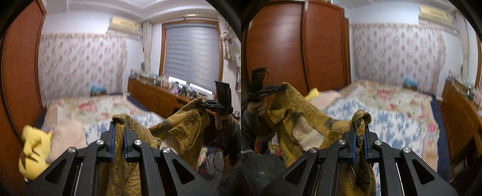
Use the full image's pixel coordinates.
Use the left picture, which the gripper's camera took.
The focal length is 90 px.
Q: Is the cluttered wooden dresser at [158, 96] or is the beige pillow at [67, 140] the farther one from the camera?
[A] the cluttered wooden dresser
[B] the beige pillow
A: A
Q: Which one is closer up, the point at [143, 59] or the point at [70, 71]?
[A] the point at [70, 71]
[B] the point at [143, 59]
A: A
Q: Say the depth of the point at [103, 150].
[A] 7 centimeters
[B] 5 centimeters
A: A
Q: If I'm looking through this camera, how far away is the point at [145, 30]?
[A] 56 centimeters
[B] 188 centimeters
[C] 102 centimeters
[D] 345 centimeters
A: B
